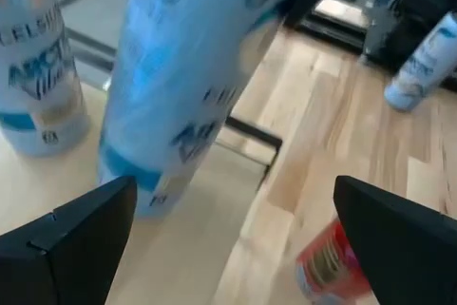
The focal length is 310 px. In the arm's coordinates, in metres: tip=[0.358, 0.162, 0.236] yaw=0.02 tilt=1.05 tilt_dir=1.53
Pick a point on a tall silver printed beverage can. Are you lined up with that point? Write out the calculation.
Tall silver printed beverage can: pixel (199, 29)
Where the gripper would land if lowered vertically: (211, 273)
Offset right in the picture ~ -0.018 m
Offset up in the picture ~ 0.028 m
Picture right, in the arm's axes = (cos(yaw), sin(yaw)) = (cos(0.02), sin(0.02)) = (1.000, 0.020)
Picture up, in the arm's axes = (-sin(yaw), cos(yaw)) = (-0.020, 1.000)
Move = offset right * picture right + offset up * picture up = -0.018 * (1.000, 0.020) + 0.028 * (-0.020, 1.000) = (-0.019, 0.028) m
Target = tip + move = (0.358, 0.162) + (-0.019, 0.028) = (0.339, 0.190) m
Length of the move = sqrt((-0.019)**2 + 0.028**2) = 0.034 m
Lined up (within 0.02 m)? 0.034 >= 0.02, so no
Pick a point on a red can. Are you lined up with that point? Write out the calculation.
Red can: pixel (333, 280)
Where the gripper would land if lowered vertically: (211, 273)
Offset right in the picture ~ 0.107 m
Offset up in the picture ~ 0.017 m, ignoring height (the point only appears below the landing spot because of the viewpoint)
Picture right, in the arm's axes = (cos(yaw), sin(yaw)) = (cos(0.02), sin(0.02)) = (1.000, 0.020)
Picture up, in the arm's axes = (-sin(yaw), cos(yaw)) = (-0.020, 1.000)
Move = offset right * picture right + offset up * picture up = 0.107 * (1.000, 0.020) + 0.017 * (-0.020, 1.000) = (0.107, 0.019) m
Target = tip + move = (0.358, 0.162) + (0.107, 0.019) = (0.465, 0.181) m
Length of the move = sqrt(0.107**2 + 0.019**2) = 0.109 m
Lined up (within 0.02 m)? 0.109 >= 0.02, so no
